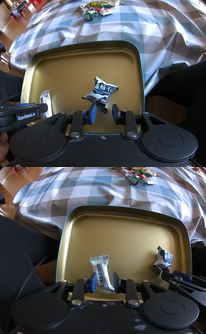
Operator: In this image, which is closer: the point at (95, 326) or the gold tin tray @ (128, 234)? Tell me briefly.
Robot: The point at (95, 326) sits closer.
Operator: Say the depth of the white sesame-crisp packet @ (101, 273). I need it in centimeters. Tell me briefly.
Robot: Its depth is about 18.4 centimeters.
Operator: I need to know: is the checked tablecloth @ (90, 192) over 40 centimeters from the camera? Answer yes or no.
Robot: No
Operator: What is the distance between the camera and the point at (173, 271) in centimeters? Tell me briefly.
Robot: 20.0 centimeters from the camera.
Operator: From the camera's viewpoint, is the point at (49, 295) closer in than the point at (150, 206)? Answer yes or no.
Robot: Yes
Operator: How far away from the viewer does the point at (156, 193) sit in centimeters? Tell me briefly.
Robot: I'd say 26.1 centimeters.
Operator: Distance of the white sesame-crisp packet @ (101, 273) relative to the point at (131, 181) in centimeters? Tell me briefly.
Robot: It's about 31.1 centimeters.
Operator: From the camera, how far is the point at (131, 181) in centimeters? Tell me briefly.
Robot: It's 26.0 centimeters away.
